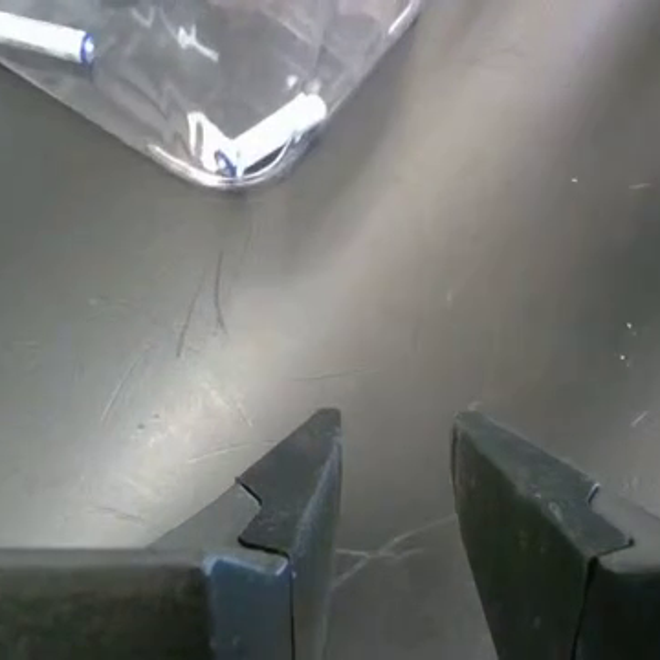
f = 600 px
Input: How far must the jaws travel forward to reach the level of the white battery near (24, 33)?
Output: ~137 mm
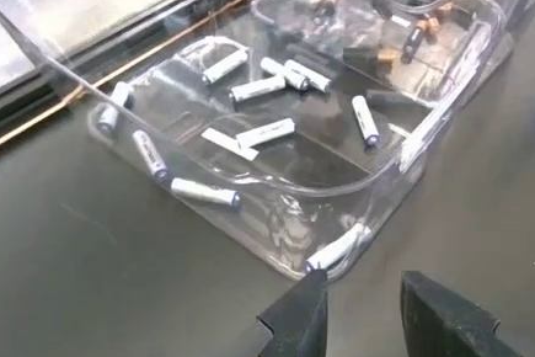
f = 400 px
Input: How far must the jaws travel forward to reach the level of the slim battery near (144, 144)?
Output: ~179 mm
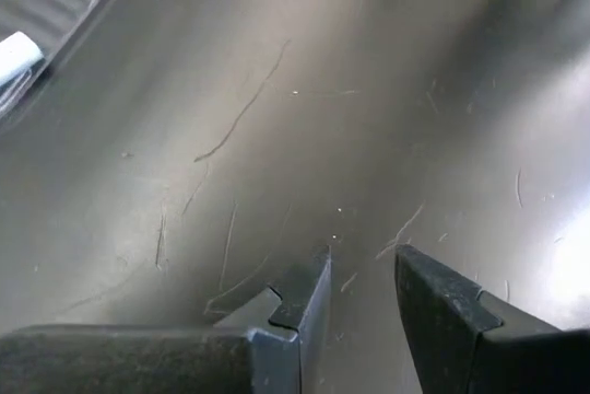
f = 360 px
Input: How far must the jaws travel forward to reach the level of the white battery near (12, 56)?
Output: ~48 mm
